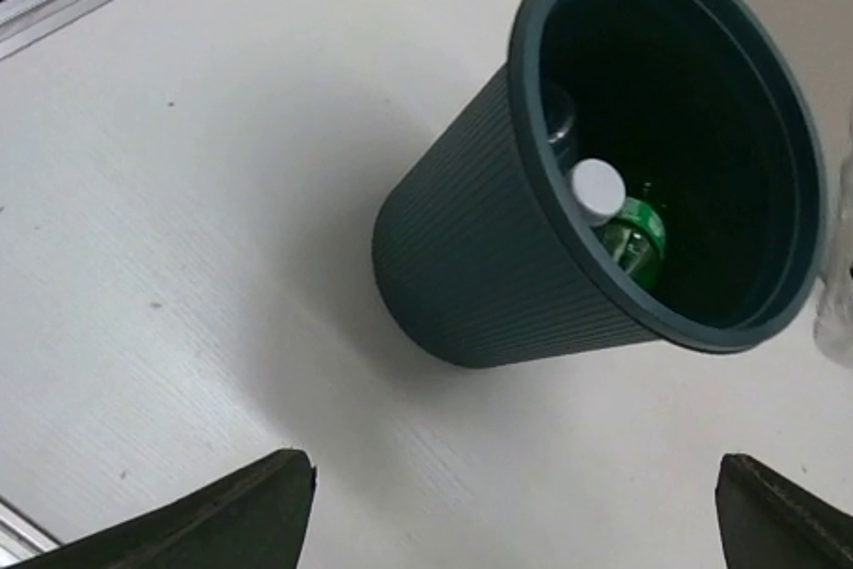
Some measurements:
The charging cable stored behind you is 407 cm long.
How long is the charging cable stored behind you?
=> 407 cm
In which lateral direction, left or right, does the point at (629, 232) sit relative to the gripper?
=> Right
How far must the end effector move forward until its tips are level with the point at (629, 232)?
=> Approximately 27.4 cm
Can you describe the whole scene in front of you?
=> A dark green, ribbed bin stands on a pale surface marked with small specks, with a few bottle-like items inside it, including one with a white cap. Part of a clear, transparent object shows at the right edge. Two dark gripper fingers reach in from the bottom of the view.
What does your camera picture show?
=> It shows a dark, open-topped bin holding a few bottle-like items on a pale surface, with your gripper fingers at the bottom edge.
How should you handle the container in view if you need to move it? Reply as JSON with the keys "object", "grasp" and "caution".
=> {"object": "dark green bin", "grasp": "pinch the wall at the rim with one finger inside and one outside", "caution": "keep it upright so the contents do not spill"}
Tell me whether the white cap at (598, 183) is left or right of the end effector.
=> Right
